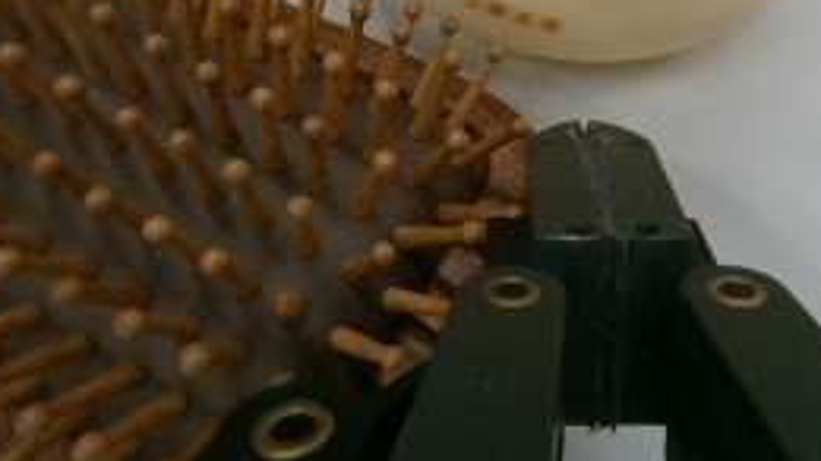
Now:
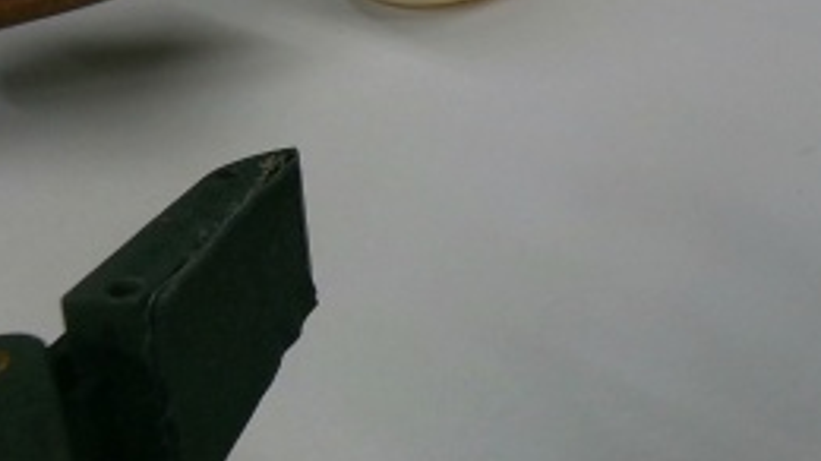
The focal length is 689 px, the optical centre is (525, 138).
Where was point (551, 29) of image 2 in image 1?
[780, 190]
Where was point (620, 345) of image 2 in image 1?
out of view
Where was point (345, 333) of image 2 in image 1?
out of view
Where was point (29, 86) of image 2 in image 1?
out of view
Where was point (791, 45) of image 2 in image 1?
out of view
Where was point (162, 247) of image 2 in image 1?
on the gripper
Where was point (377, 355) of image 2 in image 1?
out of view
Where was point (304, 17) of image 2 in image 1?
hidden
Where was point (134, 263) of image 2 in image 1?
on the gripper
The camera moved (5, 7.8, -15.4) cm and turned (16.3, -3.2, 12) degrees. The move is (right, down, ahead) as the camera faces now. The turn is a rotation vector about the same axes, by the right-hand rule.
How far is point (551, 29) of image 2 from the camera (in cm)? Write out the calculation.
Match in image 1: (780, 190)
Lens distortion: small
With the camera's turn undone = (780, 190) rotated by (-16.3, 3.2, -12) degrees = (867, 335)
Disparity in x = 867 - 551 = 316 px
Pixels from centre = 867 - 525 = 342 px
Depth = (focal length * move right - pixels from centre * move ahead) / disparity = (689 * 5 - 342 * (-15.4)) / 316 = (3445 - (-5266.8)) / 316 = 8711.8 / 316 = 27.6 cm
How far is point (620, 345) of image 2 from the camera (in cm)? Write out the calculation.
Match in image 1: out of view, so can't triangulate
Depth by eye: about 16.9 cm
